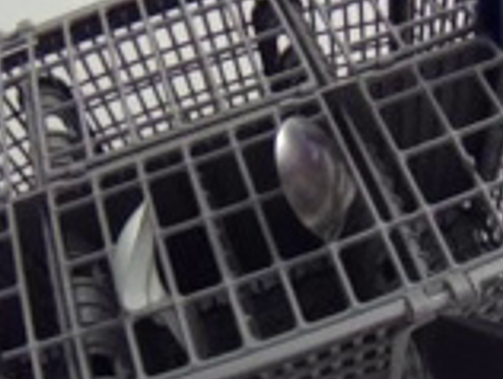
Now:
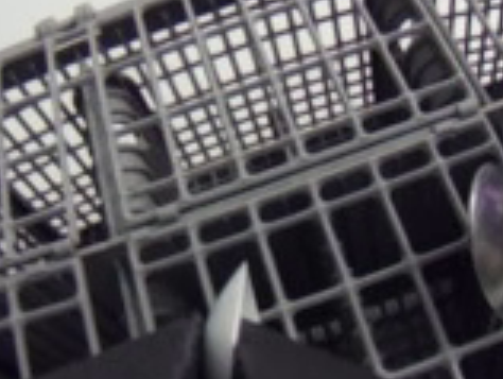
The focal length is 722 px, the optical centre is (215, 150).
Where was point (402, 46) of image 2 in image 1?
[270, 45]
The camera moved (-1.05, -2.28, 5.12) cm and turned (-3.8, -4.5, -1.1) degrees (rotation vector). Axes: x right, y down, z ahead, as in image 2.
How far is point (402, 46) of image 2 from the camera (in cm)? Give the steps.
Match in image 1: (270, 45)
Lens distortion: too large to triangulate
Depth ≈ 19.4 cm
